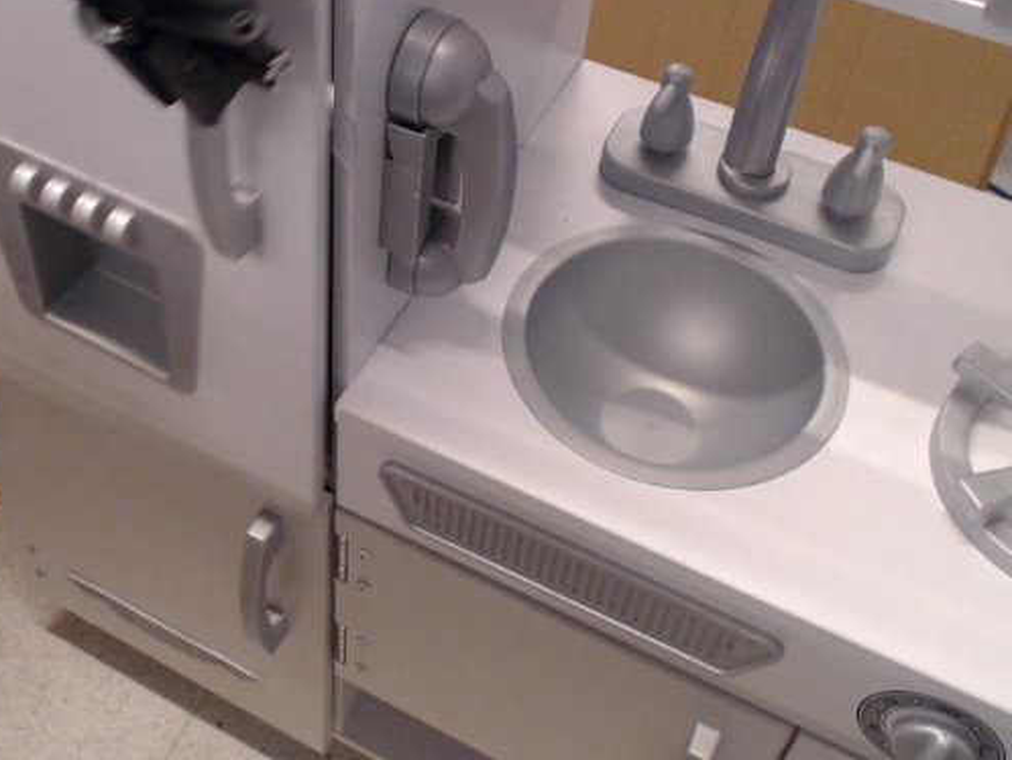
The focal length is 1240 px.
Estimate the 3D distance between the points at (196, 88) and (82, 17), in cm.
4.5
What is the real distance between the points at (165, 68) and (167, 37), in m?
0.011
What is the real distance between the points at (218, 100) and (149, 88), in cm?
2.5
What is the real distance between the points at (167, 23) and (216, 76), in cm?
5.1
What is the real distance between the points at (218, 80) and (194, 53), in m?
0.034
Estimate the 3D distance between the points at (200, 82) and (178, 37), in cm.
1.8
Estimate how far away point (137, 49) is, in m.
0.421
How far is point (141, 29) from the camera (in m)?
0.413
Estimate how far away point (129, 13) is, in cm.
38.2
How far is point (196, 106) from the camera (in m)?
0.419
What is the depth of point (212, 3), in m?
0.376
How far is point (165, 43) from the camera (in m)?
0.392
